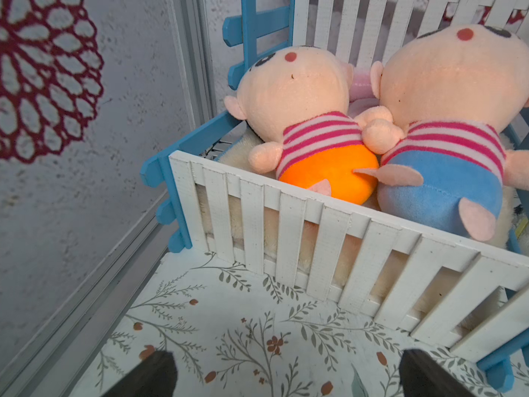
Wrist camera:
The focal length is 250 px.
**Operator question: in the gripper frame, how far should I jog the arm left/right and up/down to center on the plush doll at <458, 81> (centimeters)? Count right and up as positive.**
(+12, +9)

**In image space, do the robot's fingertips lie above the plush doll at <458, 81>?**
no

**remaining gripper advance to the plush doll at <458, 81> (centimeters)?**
14

